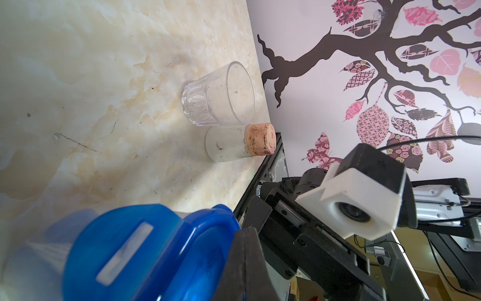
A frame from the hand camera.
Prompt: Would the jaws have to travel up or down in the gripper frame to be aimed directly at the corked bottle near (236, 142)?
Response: down

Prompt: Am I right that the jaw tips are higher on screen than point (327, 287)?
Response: yes

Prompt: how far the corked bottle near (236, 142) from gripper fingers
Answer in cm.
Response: 18.4 centimeters

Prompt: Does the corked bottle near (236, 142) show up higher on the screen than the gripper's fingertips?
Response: yes

